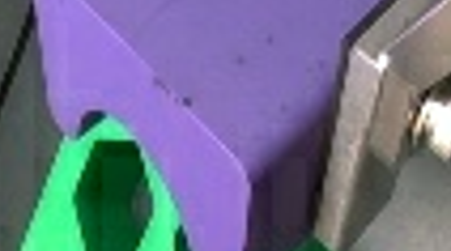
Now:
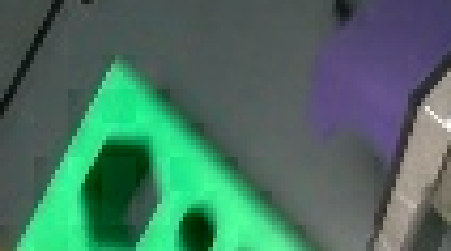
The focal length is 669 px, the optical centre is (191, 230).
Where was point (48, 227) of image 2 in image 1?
[46, 238]
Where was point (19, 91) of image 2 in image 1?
[19, 71]
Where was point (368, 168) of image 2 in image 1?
hidden
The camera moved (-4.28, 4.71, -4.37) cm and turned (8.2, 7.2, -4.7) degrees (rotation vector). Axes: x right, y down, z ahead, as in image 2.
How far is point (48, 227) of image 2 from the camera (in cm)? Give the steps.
Same point in image 1: (46, 238)
Lens distortion: small
Without the rotation = (46, 238) rotated by (-8.2, -7.2, 4.7) degrees = (-51, 321)
Disparity in x = -51 - 48 = -99 px
Pixels from centre = -51 - 191 = -242 px
Depth = (focal length * move right - pixels from centre * move ahead) / disparity = (669 * (-4.28) - (-242) * (-4.37)) / (-99) = (-2863.32 - 1057.54) / (-99) = -3920.86 / (-99) = 39.6 cm
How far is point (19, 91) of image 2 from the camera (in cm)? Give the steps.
Same point in image 1: (19, 71)
Lens distortion: small, but non-square pixels can throw off triangulation
Depth by eye ~ 48.3 cm
